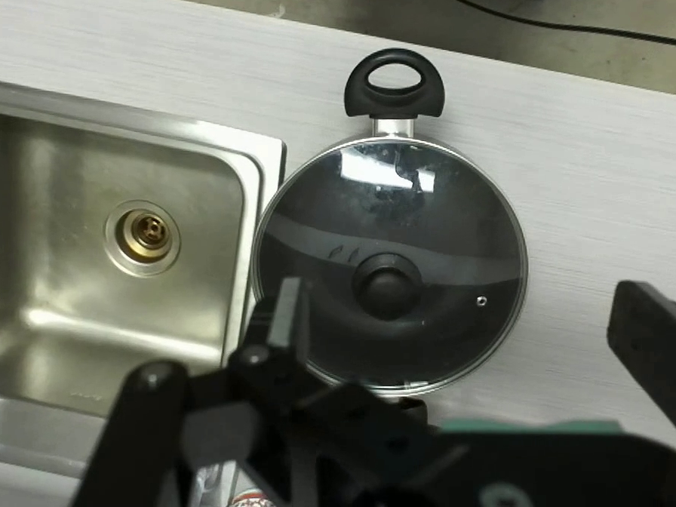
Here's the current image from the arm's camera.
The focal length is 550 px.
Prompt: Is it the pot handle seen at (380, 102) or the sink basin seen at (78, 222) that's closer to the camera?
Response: It's the pot handle.

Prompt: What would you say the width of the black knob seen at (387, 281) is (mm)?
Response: Something like 57 millimeters.

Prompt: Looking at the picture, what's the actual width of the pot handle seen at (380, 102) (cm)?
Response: Roughly 7.7 centimeters.

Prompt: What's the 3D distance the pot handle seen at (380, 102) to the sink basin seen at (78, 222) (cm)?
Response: I'd say 60.0 centimeters.

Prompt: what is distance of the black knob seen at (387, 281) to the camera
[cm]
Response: It's about 44.9 centimeters away.

